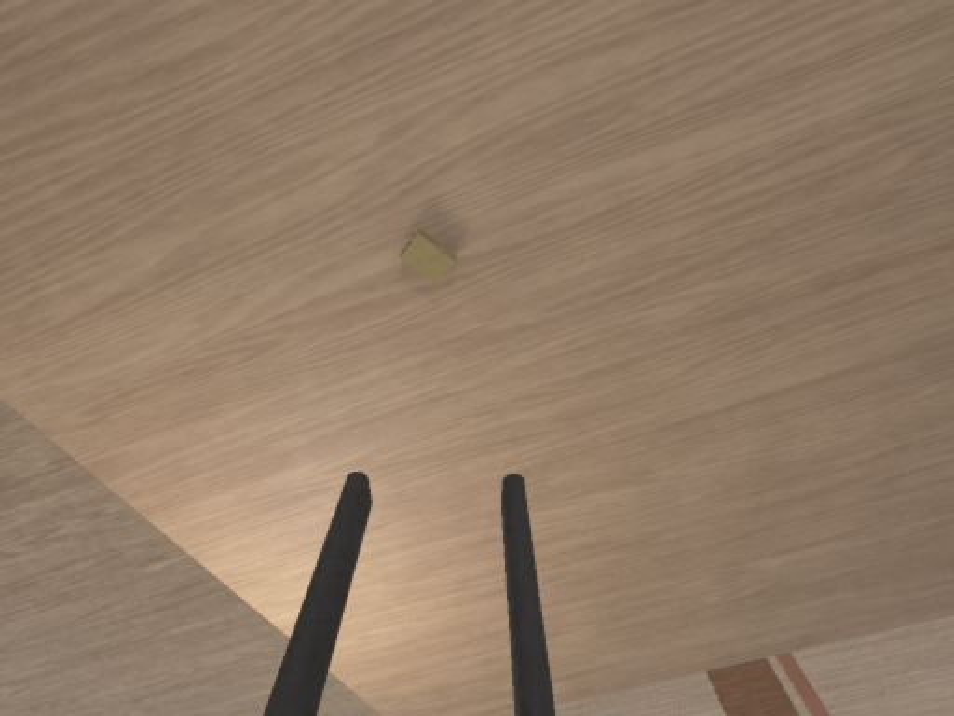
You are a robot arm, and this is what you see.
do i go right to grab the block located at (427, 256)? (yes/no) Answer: No.
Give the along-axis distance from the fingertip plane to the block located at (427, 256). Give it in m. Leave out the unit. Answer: 0.211
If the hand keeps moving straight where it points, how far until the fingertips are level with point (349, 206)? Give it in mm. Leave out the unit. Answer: 221
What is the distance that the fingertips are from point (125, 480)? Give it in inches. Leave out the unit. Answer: 17.3
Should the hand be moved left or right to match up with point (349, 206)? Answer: left
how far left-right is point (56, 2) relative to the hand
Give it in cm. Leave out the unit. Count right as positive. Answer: -21.4
